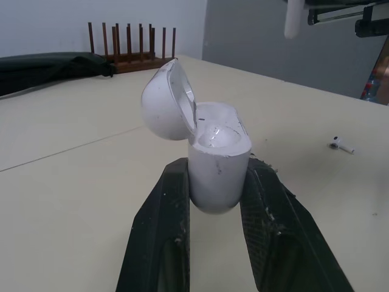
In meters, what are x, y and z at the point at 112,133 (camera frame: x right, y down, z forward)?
(-0.107, -0.018, 0.305)

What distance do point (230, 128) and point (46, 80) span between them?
0.503 metres

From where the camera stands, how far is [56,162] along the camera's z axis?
9.43 inches

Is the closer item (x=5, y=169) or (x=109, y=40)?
(x=5, y=169)

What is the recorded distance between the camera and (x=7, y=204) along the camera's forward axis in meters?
0.184

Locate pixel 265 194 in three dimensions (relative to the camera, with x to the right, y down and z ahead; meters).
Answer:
(0.020, 0.014, 0.068)

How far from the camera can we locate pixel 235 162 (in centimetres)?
7.3

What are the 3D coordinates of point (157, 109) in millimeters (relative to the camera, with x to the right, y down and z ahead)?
(-11, -11, 70)

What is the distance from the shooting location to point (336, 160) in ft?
0.923

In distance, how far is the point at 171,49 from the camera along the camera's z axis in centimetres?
82.8

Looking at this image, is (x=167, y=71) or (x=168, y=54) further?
(x=168, y=54)

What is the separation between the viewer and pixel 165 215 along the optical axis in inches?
2.48

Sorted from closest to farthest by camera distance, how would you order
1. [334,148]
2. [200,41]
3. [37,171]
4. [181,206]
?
[181,206], [37,171], [334,148], [200,41]

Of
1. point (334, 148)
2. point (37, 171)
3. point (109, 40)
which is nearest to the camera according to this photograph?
point (37, 171)

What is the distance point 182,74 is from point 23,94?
17.23 inches

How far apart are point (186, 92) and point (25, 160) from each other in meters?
0.234

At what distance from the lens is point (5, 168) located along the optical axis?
0.225m

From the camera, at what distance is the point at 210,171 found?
0.075m

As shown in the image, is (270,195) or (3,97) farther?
(3,97)

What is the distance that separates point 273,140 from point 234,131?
0.816 feet

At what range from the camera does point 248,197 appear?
0.077m

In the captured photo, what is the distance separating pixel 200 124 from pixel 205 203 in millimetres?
27
